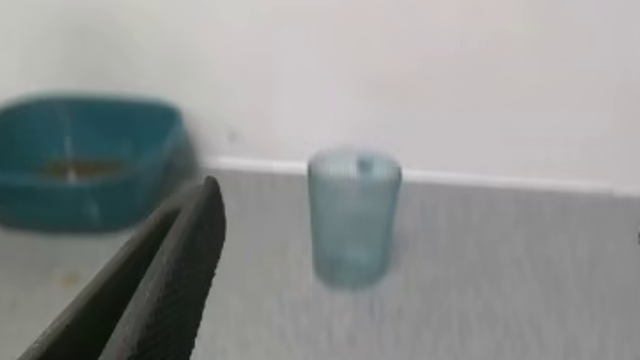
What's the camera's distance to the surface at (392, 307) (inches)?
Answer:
20.2
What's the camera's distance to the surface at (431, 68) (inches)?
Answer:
27.1
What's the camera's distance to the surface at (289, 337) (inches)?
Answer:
18.9
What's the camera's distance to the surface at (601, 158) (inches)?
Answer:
28.0
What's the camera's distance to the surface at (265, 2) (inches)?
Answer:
26.7
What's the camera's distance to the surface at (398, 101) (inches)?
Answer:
27.9
